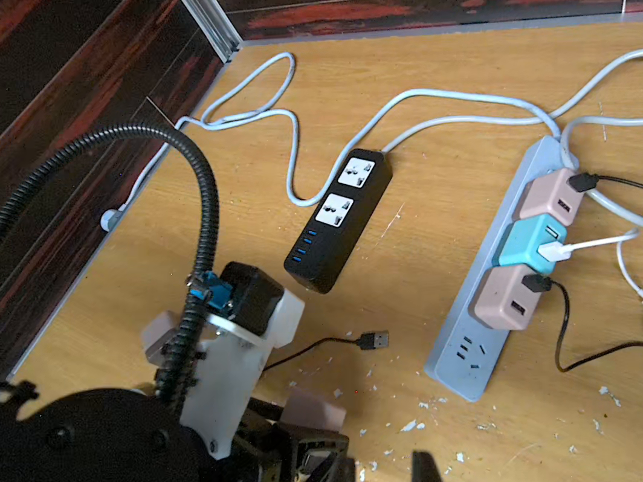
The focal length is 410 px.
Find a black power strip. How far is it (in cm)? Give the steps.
Position in the image: (341, 215)
Opposite edges: (302, 284), (379, 152)
Size in pixels = sqrt((379 - 302)^2 + (284 - 152)^2) = 153 px
True size: about 16.1 cm
Distance from the camera = focal length * true size / size in pixels = 410 * 16.1 / 153 = 43.1 cm
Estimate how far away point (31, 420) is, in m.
0.106
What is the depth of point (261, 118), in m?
0.621
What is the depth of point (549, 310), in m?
0.340
